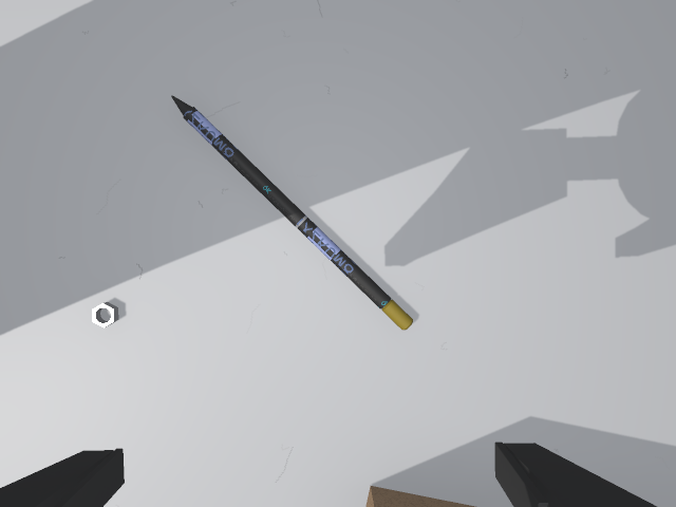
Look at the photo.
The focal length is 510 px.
Can you tell how far the nut @ x=98, y=318 is from the camera (meters)? Answer in a sentence.
Relative to the camera, the nut @ x=98, y=318 sits at a depth of 0.228 m.
Say the depth of point x=670, y=53. I need it in meters. Answer in a sentence.
Seen from the camera, point x=670, y=53 lies at a depth of 0.233 m.
Guess how far the pen @ x=294, y=214 is from the lens. I need it in meters. Answer in a sentence.
Relative to the camera, the pen @ x=294, y=214 sits at a depth of 0.224 m.
What distance is there between point x=250, y=329 and the pen @ x=294, y=214 (meters)? Answer in a sentence.
The straight-line distance between point x=250, y=329 and the pen @ x=294, y=214 is 0.056 m.
